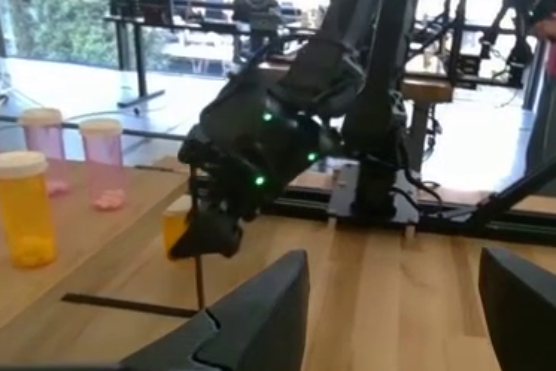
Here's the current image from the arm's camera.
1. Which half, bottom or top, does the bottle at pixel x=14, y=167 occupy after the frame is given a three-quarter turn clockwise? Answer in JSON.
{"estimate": "bottom"}
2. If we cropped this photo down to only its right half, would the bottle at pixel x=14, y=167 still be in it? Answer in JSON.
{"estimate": "no"}
